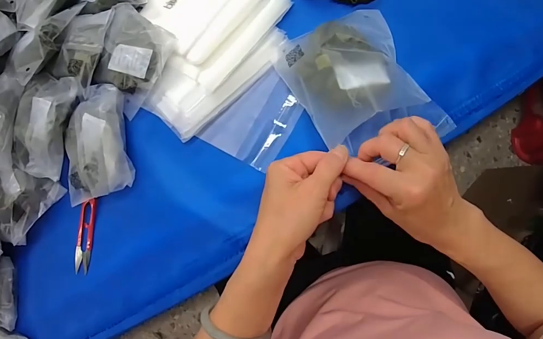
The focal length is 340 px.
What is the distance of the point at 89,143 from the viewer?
1.069 feet

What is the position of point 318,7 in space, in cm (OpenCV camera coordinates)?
(5.3, -18.7, 35.4)

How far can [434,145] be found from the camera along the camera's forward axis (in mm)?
260

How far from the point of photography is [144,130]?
14.34 inches

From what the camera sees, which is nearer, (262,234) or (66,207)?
(262,234)

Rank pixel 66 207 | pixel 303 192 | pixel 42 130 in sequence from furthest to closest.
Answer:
pixel 66 207 → pixel 42 130 → pixel 303 192

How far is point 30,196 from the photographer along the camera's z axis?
33.6 centimetres

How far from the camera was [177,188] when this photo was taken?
1.162 ft

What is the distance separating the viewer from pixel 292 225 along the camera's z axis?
259 millimetres

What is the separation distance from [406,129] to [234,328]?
22.4 centimetres

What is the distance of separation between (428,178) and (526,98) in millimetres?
1084

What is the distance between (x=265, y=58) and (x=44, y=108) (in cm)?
25.8

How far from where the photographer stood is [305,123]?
1.155 ft

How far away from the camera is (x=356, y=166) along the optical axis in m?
0.28

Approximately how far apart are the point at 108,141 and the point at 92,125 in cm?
2.8

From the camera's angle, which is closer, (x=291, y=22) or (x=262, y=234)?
(x=262, y=234)

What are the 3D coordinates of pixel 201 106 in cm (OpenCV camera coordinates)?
(-7.5, -6.9, 35.1)

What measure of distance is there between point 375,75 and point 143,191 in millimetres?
270

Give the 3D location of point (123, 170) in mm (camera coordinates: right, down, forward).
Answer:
(-157, -2, 333)

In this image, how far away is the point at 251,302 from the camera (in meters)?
0.26

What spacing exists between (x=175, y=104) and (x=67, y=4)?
9.25 inches

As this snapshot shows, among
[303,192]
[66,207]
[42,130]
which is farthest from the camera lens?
[66,207]
